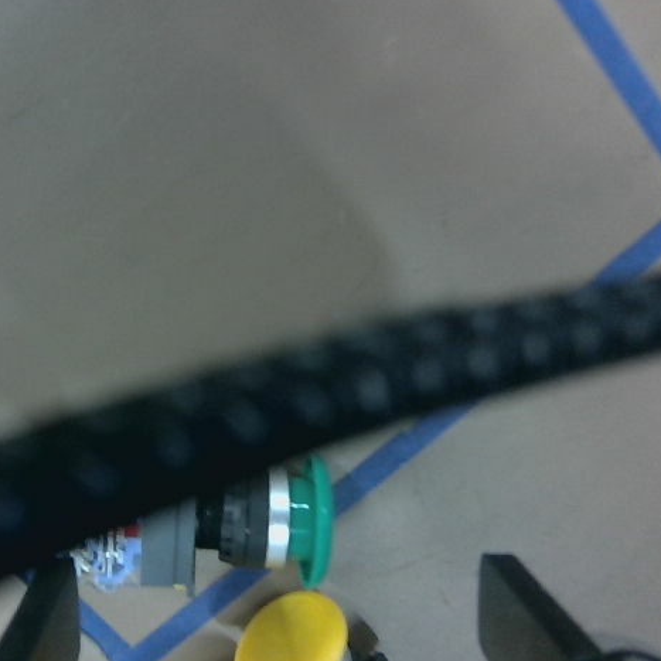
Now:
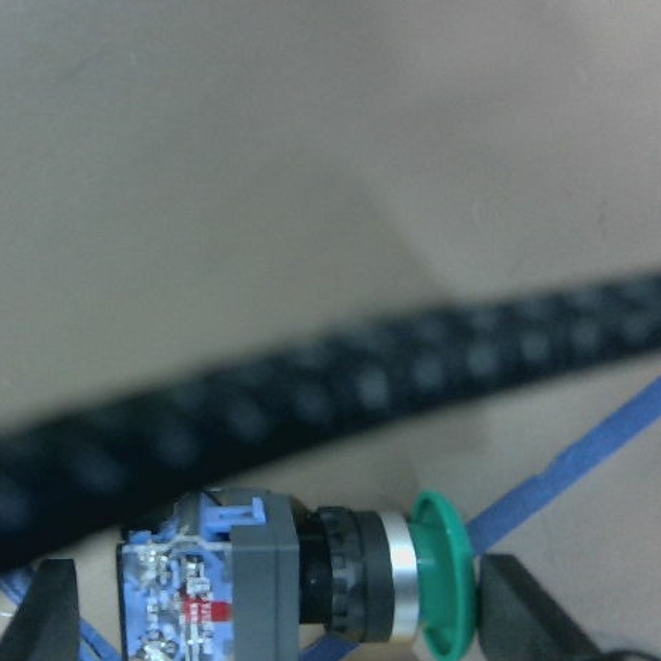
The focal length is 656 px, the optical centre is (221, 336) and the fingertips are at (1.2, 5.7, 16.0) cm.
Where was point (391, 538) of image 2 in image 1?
[272, 485]
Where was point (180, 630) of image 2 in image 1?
[99, 541]
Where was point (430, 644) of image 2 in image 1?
[302, 573]
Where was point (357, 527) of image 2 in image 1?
[247, 474]
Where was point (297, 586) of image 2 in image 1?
[194, 515]
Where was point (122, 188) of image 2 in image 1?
[58, 204]
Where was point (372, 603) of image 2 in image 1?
[252, 533]
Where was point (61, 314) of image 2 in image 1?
[14, 303]
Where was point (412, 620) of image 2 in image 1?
[282, 549]
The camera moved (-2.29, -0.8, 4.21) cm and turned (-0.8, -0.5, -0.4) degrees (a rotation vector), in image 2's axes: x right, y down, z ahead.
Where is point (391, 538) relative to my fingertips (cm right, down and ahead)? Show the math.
Same point in image 1: (272, 485)
Lens distortion: small
With the camera's turn undone = (272, 485) rotated by (0.8, 0.5, 0.4) degrees = (277, 476)
Shift in x = 277 - 391 = -114 px
Pixels from centre = 277 - 221 = 56 px
Depth = (focal length · move right - pixels from centre · move ahead) / shift = (656 · (-2.29) - 56 · 4.21) / (-114) = (-1502.24 - 235.76) / (-114) = -1738 / (-114) = 15.2 cm
Right of the camera = (x - centre x) · depth / focal length = (391 - 221) · 15.2 / 656 = 3.9 cm
Down from the camera = (y - centre y) · depth / focal length = (538 - 336) · 15.2 / 656 = 4.7 cm
From the fingertips = (right, down, depth) - fingertips = (3.9, 4.7, 15.2) - (1.2, 5.7, 16.0) = (2.7, -1.0, -0.8) cm
Would closing now pinch that exact spot? maybe
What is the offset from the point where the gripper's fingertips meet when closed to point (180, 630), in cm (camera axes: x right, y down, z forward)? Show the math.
Same point in image 1: (99, 541)
Lens distortion: small
With the camera's turn undone = (99, 541) rotated by (0.8, 0.5, 0.4) degrees = (104, 530)
Shift in y = 530 - 630 = -100 px
Pixels from centre = 530 - 336 = 194 px
Depth = (focal length · move down - pixels from centre · move ahead) / shift = (656 · (-0.8) - 194 · 4.21) / (-100) = (-524.8 - 816.74) / (-100) = -1341.54 / (-100) = 13.4 cm
Right of the camera = (x - centre x) · depth / focal length = (180 - 221) · 13.4 / 656 = -0.8 cm
Down from the camera = (y - centre y) · depth / focal length = (630 - 336) · 13.4 / 656 = 6.0 cm
From the fingertips = (right, down, depth) - fingertips = (-0.8, 6.0, 13.4) - (1.2, 5.7, 16.0) = (-2.0, 0.3, -2.6) cm
Would closing now pinch that exact spot? maybe
